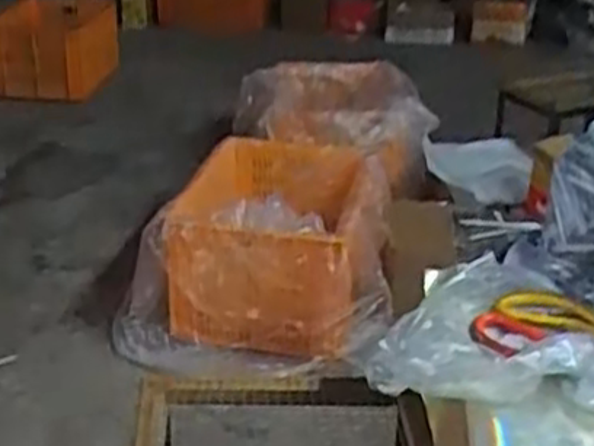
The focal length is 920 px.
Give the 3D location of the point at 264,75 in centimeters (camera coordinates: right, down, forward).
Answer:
(-8.2, -36.8, 231.2)

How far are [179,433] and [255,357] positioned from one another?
0.982ft

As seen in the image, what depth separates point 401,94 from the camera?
2.401 metres

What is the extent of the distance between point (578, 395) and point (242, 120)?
5.794 ft

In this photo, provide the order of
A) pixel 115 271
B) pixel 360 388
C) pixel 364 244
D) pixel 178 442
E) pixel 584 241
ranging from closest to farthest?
1. pixel 584 241
2. pixel 360 388
3. pixel 178 442
4. pixel 364 244
5. pixel 115 271

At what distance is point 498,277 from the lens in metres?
0.869

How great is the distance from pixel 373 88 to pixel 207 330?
952 millimetres

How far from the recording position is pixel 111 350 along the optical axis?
69.01 inches

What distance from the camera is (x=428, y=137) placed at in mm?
2398

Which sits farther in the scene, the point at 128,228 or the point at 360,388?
the point at 128,228

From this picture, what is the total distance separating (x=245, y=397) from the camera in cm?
109.3

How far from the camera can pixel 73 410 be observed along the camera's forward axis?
5.200ft

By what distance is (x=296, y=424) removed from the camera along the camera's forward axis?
4.747 feet

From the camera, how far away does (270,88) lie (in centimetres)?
234.8

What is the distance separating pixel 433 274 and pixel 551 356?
23.0 centimetres

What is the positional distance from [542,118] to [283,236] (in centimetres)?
103.5

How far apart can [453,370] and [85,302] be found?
1.374 meters

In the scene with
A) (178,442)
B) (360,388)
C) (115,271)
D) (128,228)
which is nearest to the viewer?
(360,388)

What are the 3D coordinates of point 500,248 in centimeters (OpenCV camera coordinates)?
(21.5, 2.7, 98.3)

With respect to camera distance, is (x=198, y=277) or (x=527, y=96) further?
(x=527, y=96)

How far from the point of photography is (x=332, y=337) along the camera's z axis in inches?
65.86

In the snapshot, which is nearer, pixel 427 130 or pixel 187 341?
pixel 187 341

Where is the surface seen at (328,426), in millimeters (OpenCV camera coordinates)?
(49, 320, 1446)
